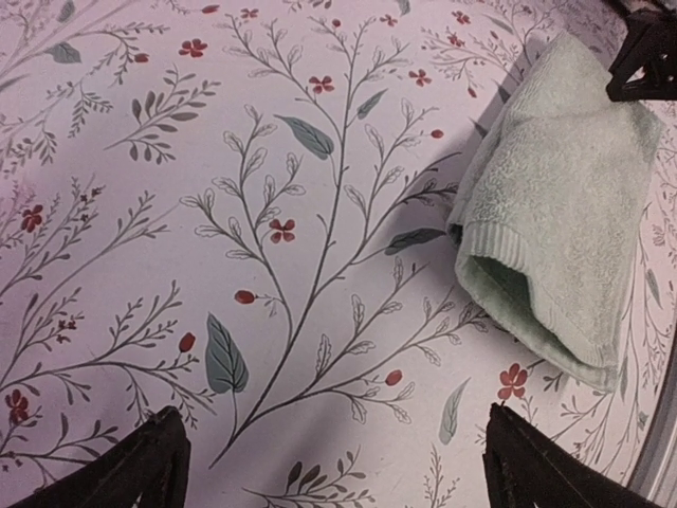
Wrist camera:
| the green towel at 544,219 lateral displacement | Right 0.096 meters |
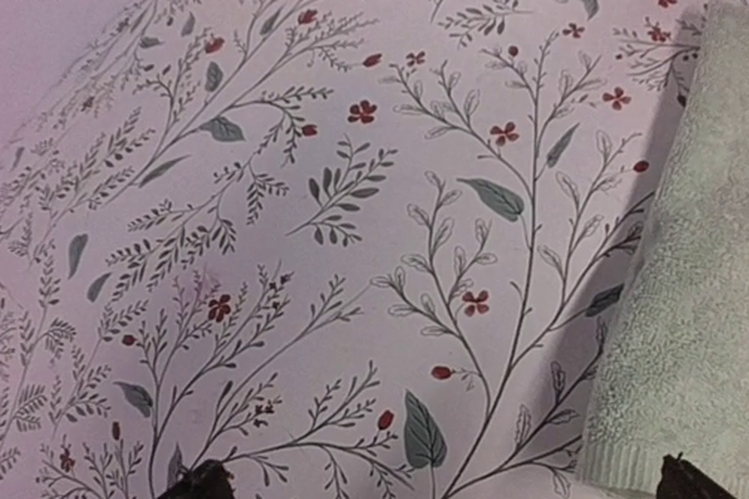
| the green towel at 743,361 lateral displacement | Right 0.108 meters |
